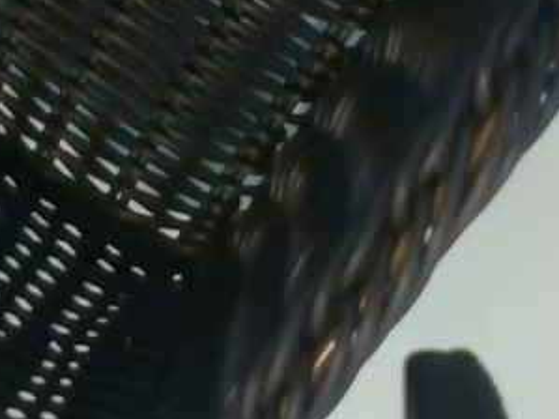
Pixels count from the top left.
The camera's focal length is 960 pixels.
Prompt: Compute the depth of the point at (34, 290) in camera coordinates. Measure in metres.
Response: 0.268 metres or so.

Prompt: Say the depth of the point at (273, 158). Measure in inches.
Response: It's about 11.3 inches away.

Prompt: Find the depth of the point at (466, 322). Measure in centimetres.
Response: 29.5 centimetres, roughly.

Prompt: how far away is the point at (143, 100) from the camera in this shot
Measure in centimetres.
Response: The depth is 28.6 centimetres.

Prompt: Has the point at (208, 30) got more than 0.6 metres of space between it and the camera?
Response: no

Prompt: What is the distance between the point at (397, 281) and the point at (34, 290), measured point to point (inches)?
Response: ~4.5 inches

